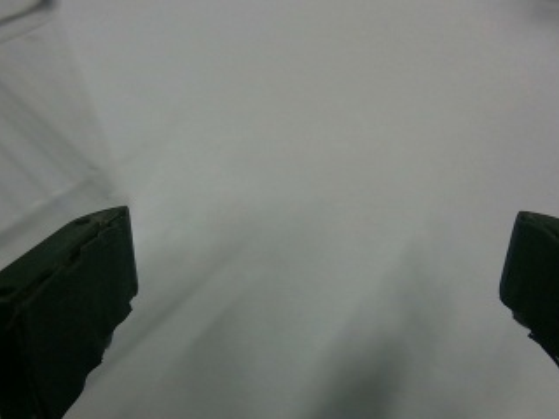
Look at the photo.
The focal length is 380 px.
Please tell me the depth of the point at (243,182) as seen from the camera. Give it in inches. 6.2in
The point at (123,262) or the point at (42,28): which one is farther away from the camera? the point at (42,28)
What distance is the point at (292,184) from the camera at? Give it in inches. 6.3in
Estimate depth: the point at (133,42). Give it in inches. 7.9in
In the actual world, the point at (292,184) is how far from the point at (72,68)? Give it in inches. 4.9in
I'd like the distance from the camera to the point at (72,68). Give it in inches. 7.3in
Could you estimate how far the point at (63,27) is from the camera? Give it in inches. 8.0in
